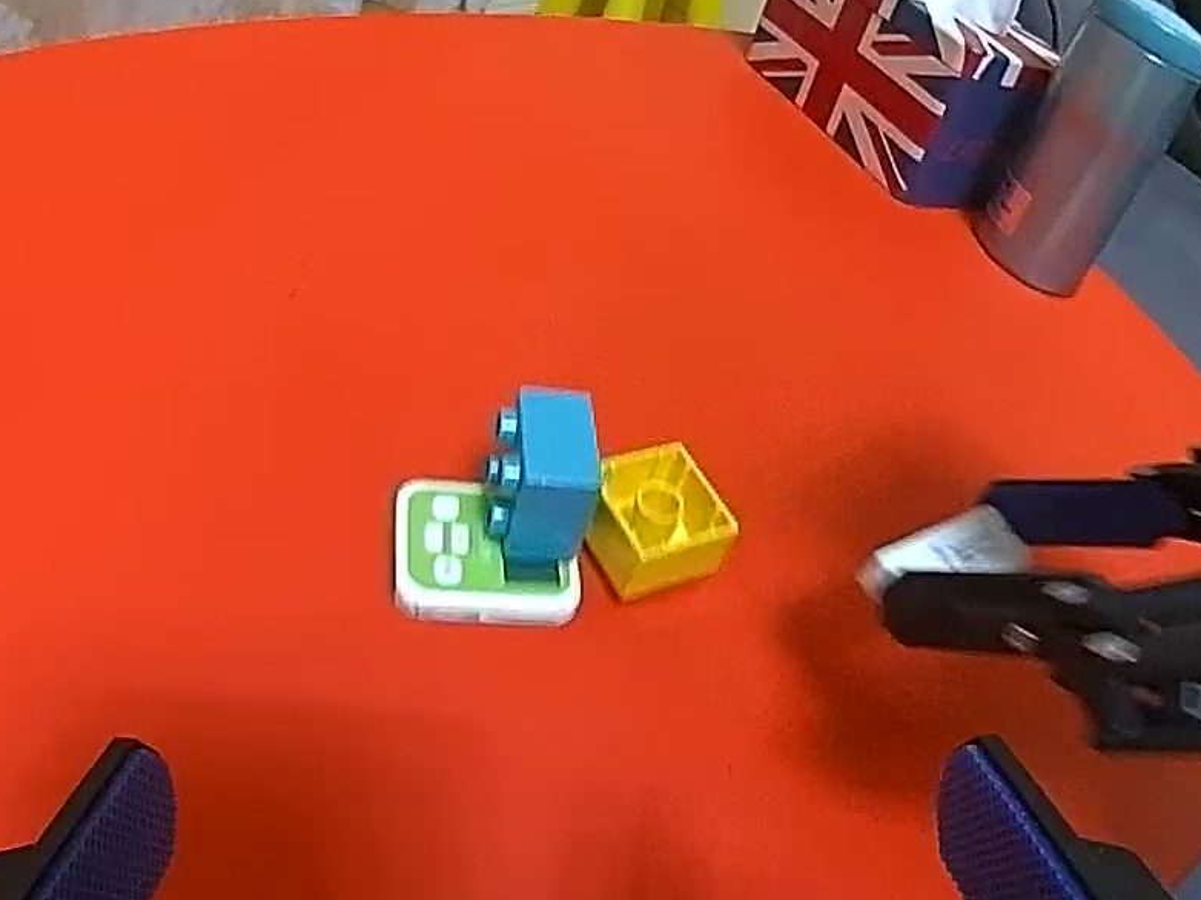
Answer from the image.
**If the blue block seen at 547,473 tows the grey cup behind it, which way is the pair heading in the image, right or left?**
Left.

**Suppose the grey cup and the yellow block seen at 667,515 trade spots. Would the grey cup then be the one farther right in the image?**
No.

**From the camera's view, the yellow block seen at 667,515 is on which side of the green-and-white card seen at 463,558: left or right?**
Right.

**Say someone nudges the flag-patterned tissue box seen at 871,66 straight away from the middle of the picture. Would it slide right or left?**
Right.

